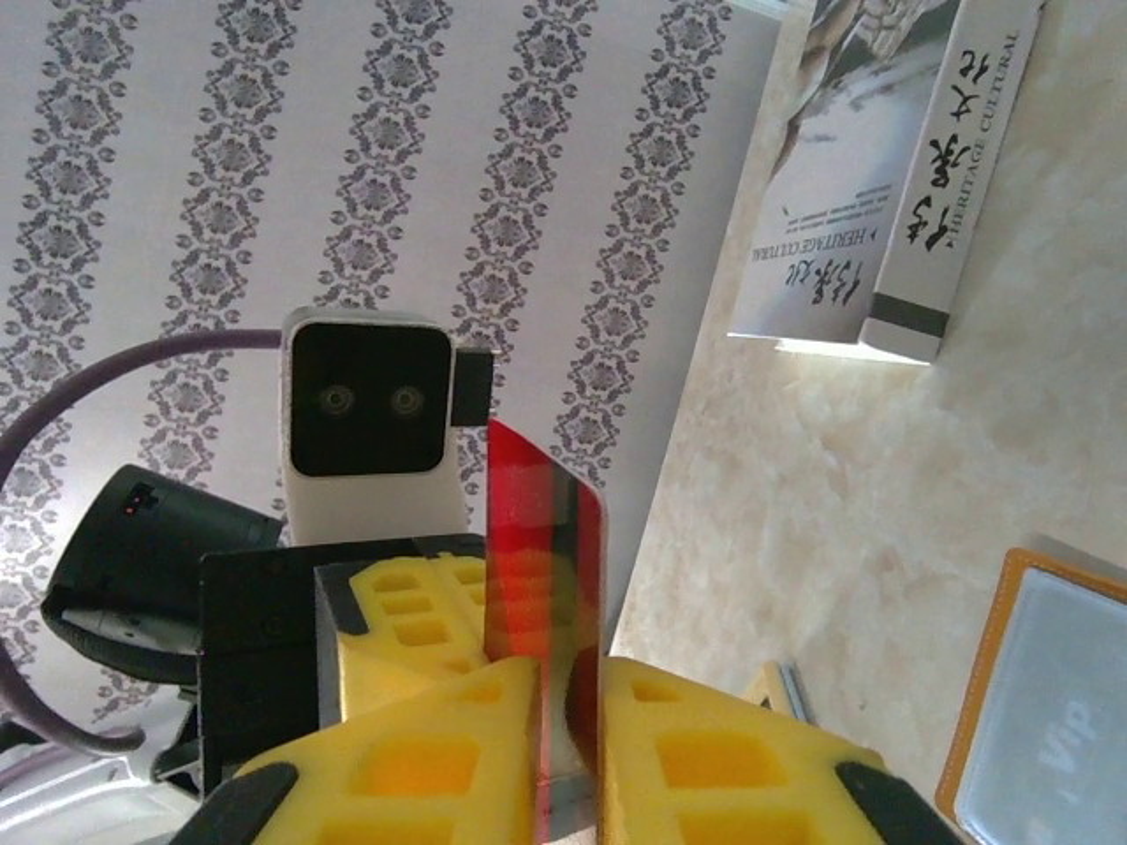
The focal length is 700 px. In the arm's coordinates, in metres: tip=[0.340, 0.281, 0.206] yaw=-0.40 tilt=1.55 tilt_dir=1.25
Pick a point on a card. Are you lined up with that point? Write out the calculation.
Card: pixel (548, 564)
Where the gripper would land if lowered straight down: right of the image
Gap right in the image ≈ 0.019 m (as if seen from straight overhead; perspective puts the point's pixel left of the landing spot)
Gap up in the image ≈ 0.003 m
Image right, in the arm's axes = (cos(yaw), sin(yaw)) = (cos(-0.40), sin(-0.40)) = (0.921, -0.389)
Image up, in the arm's axes = (-sin(yaw), cos(yaw)) = (0.389, 0.921)
Move = gap right * image right + gap up * image up = 0.019 * (0.921, -0.389) + 0.003 * (0.389, 0.921) = (0.019, -0.005) m
New position = tip + move = (0.340, 0.281) + (0.019, -0.005) = (0.359, 0.276) m
Distance to move = sqrt(0.019^2 + (-0.005)^2) = 0.01965 m
Lined up (within 0.02 m)? 0.01965 < 0.02, so yes
